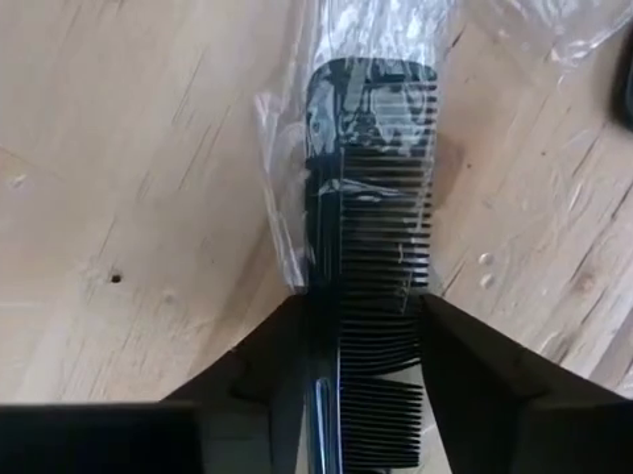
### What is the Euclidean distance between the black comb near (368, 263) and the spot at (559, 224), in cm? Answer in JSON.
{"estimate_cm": 4.8}

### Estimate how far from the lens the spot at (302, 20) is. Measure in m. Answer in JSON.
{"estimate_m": 0.093}

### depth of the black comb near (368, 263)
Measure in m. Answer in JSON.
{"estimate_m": 0.094}

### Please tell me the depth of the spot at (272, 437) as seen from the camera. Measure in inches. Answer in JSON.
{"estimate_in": 2.5}

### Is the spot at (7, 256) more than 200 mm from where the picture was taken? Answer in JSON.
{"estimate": false}

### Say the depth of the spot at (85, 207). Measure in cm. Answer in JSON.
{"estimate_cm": 10.0}

